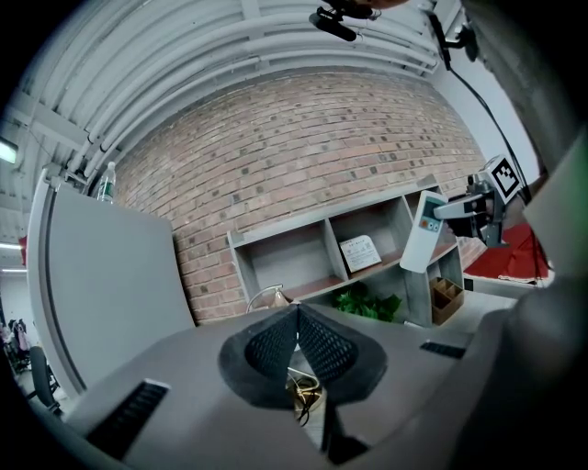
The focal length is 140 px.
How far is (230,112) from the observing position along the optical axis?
670 millimetres

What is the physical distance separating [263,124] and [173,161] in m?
0.618

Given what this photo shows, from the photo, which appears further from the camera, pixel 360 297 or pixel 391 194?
pixel 391 194

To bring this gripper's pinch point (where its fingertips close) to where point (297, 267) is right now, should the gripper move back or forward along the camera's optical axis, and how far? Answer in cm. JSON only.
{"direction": "forward", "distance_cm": 43.0}

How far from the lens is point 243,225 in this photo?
58.3cm

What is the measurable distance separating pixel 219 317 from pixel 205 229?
41.8 centimetres

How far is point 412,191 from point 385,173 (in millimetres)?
212

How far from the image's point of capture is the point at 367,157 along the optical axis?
1.954 feet

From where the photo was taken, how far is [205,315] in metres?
0.547

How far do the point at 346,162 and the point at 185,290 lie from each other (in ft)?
3.352

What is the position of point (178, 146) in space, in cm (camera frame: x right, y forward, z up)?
(-77.1, 66.4, 59.0)

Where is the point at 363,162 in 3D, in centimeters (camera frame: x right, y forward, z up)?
(33.5, 59.3, 35.3)

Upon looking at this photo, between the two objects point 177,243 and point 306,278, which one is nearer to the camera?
point 306,278

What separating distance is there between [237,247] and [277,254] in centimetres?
17.4

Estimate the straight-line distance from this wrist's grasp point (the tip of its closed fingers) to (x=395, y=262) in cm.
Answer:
43.9

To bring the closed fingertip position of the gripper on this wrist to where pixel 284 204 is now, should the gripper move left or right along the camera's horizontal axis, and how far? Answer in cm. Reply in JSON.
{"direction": "left", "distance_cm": 5.3}

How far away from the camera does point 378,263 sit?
0.447m

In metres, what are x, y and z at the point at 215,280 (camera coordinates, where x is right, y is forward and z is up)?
(-0.362, 0.565, -0.209)

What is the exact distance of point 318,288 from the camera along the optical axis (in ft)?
1.390

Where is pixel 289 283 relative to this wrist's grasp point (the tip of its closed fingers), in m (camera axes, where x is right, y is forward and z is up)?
(-0.028, 0.424, -0.140)

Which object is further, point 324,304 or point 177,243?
point 177,243

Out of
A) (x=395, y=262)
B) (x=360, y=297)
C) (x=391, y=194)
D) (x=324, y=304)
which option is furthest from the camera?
(x=391, y=194)

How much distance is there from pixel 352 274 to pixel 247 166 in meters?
0.656

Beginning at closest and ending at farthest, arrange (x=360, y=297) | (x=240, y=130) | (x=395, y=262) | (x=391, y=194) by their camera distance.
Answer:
(x=395, y=262)
(x=360, y=297)
(x=391, y=194)
(x=240, y=130)

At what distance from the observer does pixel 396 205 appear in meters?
0.468

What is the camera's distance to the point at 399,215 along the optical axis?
1.539 feet

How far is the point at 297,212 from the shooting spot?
0.579 metres
